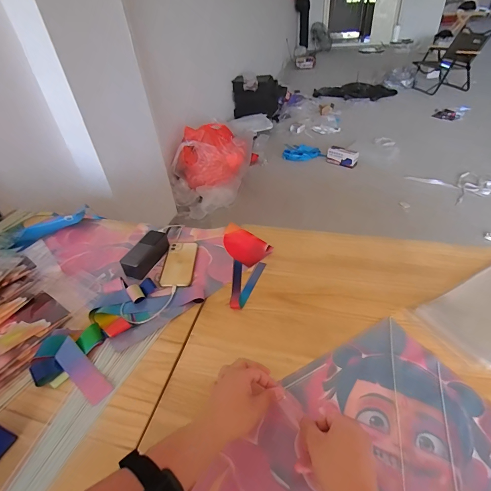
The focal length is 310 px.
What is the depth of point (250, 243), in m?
0.801
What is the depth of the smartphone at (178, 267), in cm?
77.0
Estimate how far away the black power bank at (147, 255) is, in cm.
77.8
